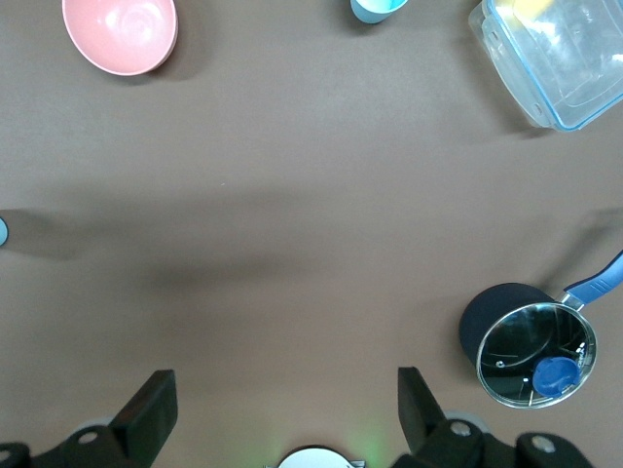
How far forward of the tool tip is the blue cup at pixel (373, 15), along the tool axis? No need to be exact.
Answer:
13 in.
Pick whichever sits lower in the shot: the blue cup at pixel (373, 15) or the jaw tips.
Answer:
The jaw tips.
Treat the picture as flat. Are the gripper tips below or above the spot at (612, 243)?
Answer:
Below.
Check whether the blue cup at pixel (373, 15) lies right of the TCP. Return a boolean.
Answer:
True
